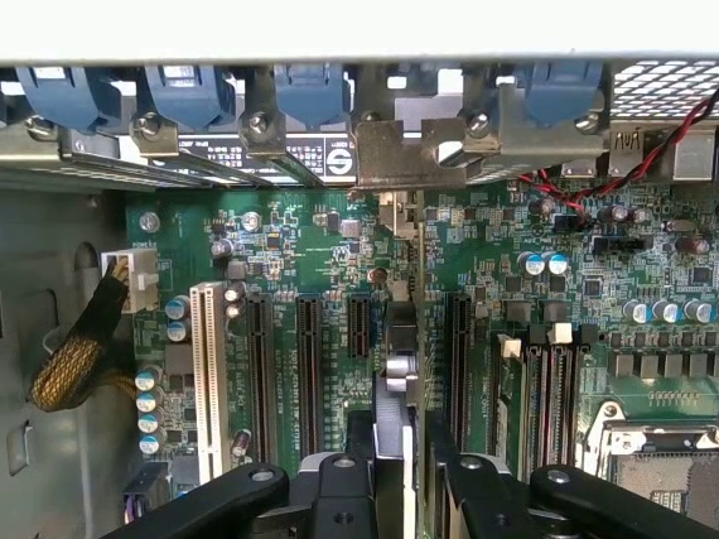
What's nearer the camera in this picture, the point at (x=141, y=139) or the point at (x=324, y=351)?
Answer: The point at (x=141, y=139)
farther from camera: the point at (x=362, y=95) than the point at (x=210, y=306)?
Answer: No
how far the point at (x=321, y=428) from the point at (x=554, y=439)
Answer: 10.0 cm
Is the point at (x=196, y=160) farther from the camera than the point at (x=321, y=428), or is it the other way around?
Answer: The point at (x=321, y=428)
